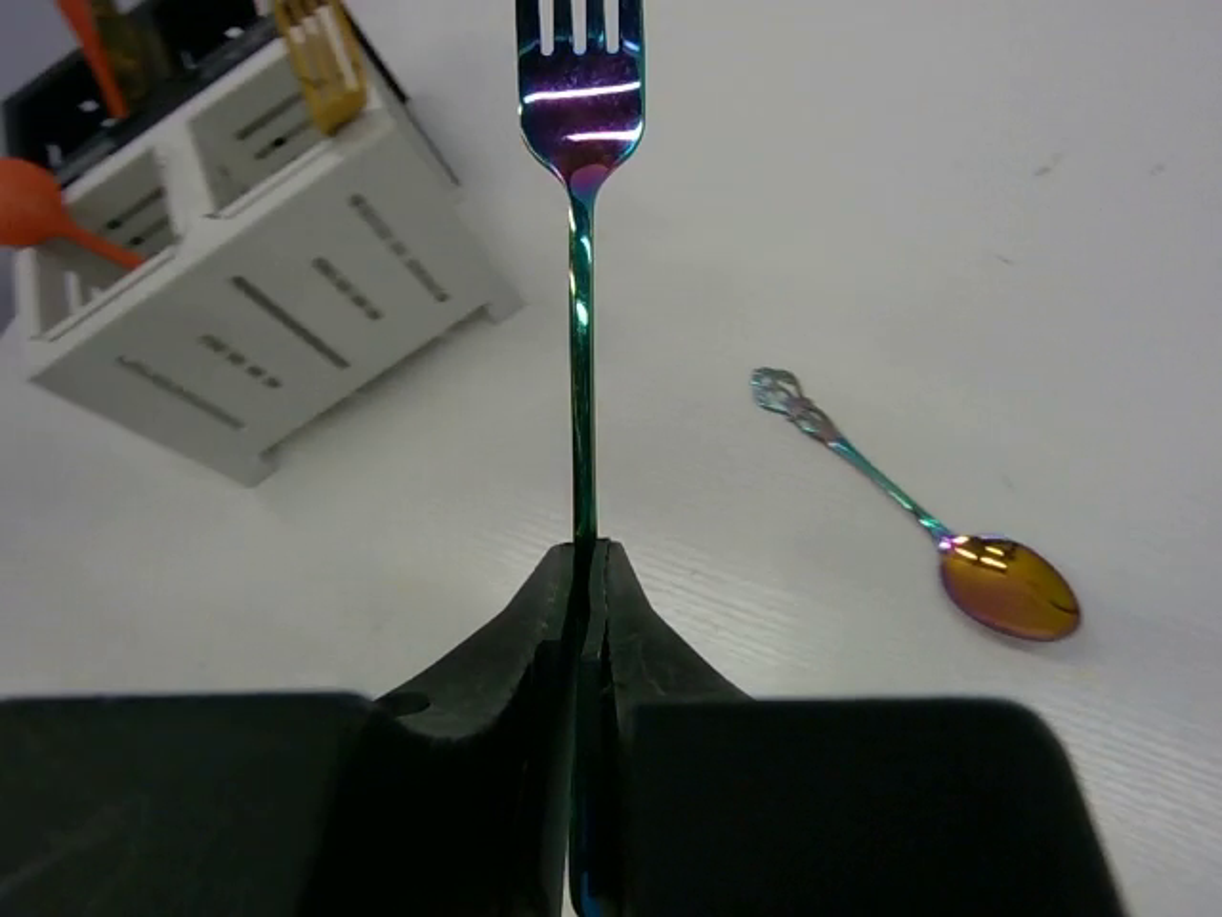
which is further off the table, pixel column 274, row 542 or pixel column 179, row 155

pixel column 179, row 155

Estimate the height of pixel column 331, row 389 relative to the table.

28 mm

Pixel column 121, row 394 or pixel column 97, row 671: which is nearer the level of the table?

pixel column 97, row 671

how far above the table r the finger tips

176 mm

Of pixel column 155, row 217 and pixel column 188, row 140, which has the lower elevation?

pixel column 155, row 217

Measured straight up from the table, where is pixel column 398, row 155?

117 mm

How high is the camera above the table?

312 mm

